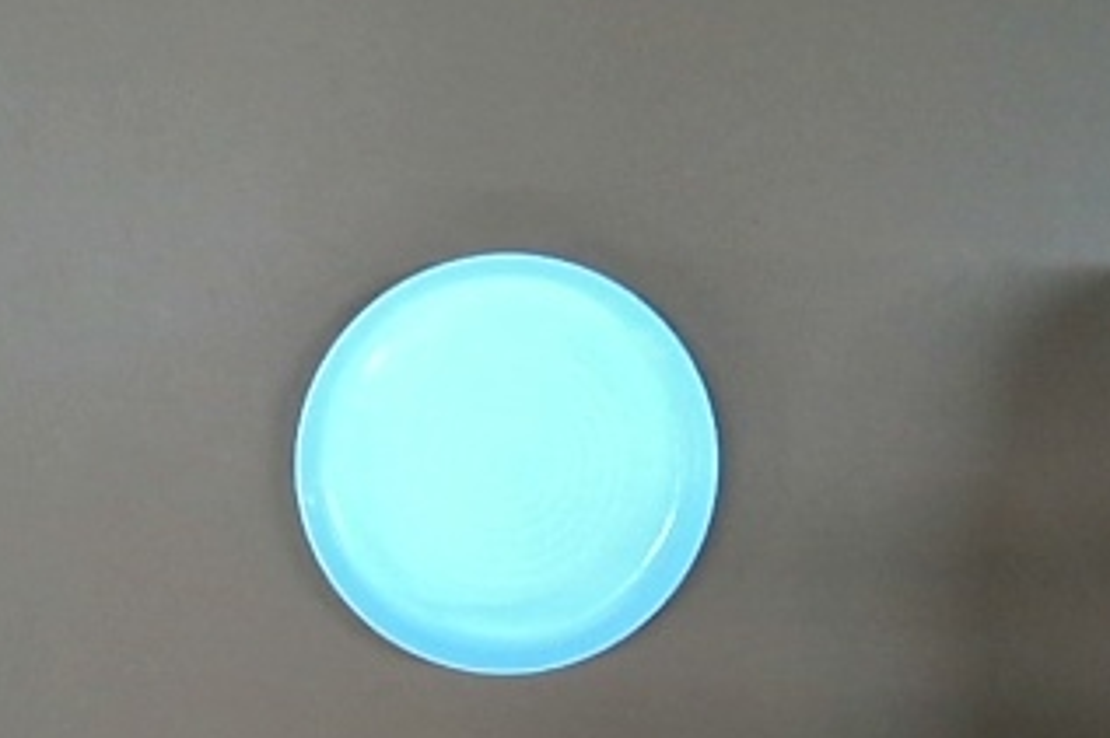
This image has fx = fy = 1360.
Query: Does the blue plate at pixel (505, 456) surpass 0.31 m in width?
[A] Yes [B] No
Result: [B] No
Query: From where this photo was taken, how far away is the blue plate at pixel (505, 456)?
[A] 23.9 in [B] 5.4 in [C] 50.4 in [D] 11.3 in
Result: [A] 23.9 in
